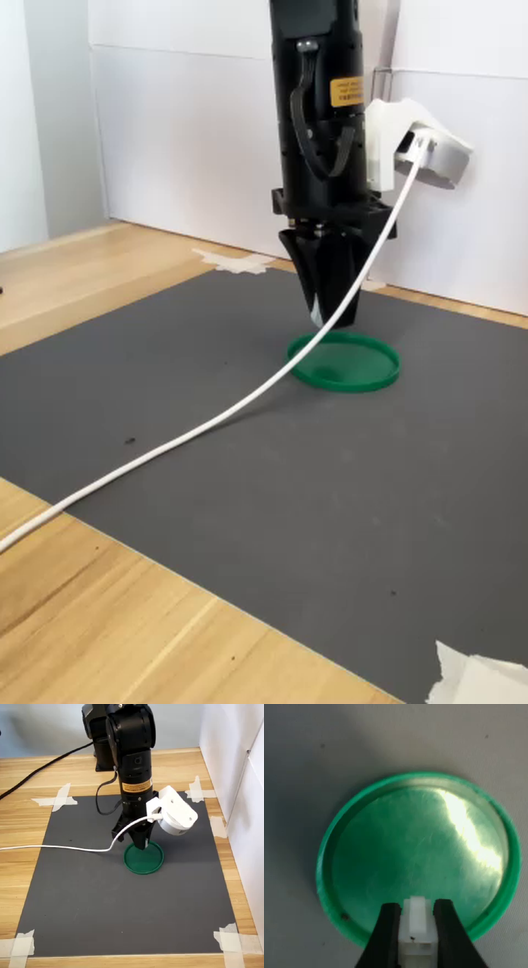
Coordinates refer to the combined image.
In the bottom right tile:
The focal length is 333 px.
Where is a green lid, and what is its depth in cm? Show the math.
Pixel: (416, 853)
Opposite edges: (317, 863), (520, 852)
Apparent span = sqrt((520 - 317)^2 + (863 - 852)^2) = 203 px
Actual span ≈ 8.8 cm
Depth = focal length * actual span / apparent span = 333 * 8.8 / 203 = 14.4 cm
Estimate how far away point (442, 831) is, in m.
0.143
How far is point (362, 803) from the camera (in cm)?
13.4
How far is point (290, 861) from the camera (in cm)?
14.3
